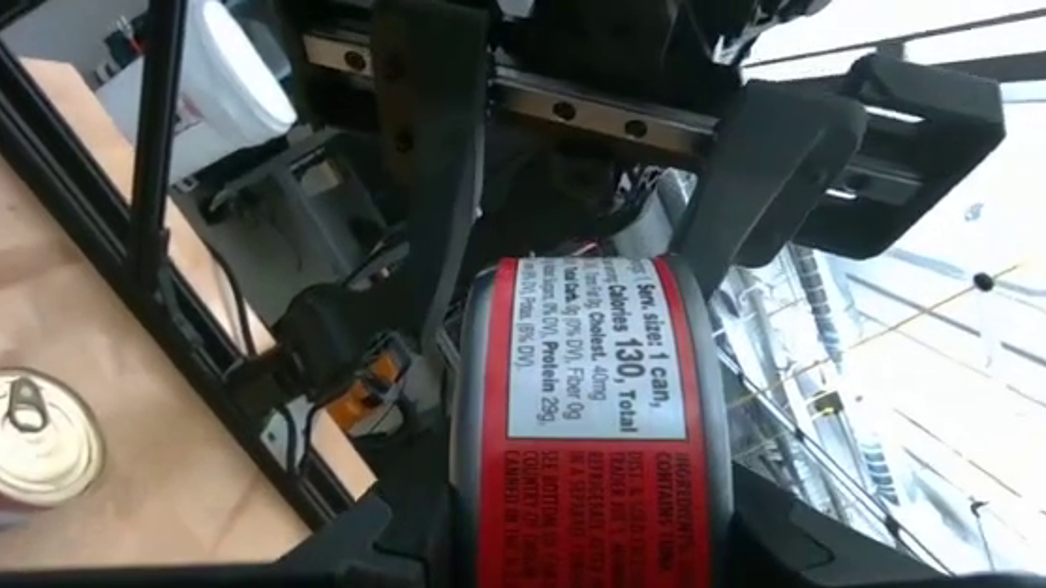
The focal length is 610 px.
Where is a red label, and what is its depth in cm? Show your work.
Pixel: (594, 526)
Edge pixels: (483, 468), (705, 468)
Size in the image = 705 − 483 = 222 px
Actual size ≈ 2.7 cm
Depth = focal length × actual size / size in the image = 610 × 2.7 / 222 = 7.4 cm
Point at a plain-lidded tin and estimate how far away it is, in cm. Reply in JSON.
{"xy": [10, 459], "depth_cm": 31.7}
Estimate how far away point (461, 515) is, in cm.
7.7
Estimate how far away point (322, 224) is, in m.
2.784
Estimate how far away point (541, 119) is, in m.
0.167
